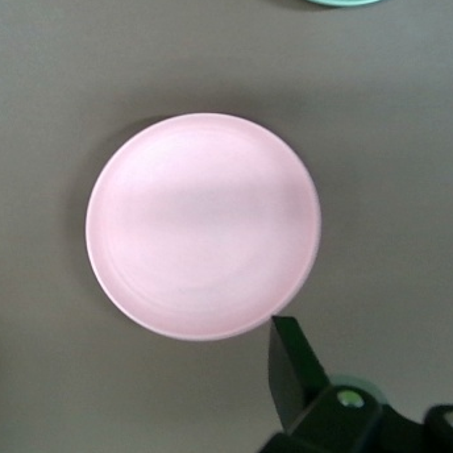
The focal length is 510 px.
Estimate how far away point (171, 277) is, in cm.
45.7
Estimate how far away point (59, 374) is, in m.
0.466
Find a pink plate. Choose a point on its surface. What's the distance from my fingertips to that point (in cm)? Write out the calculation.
Where the fingertips would meet: pixel (127, 348), depth ≈ 16.4 cm
Pink plate: pixel (203, 221), depth ≈ 45.3 cm
Ahead = object depth - fingertip depth = 45.3 - 16.4 = 28.9 cm
Right of the fingertips ≈ 4.9 cm
Down from the fingertips ≈ -0.4 cm
Total distance = sqrt(ahead^2 + right^2 + down^2) = sqrt(28.9^2 + 4.9^2 + (-0.4)^2) = 29.3 cm
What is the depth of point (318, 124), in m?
0.455
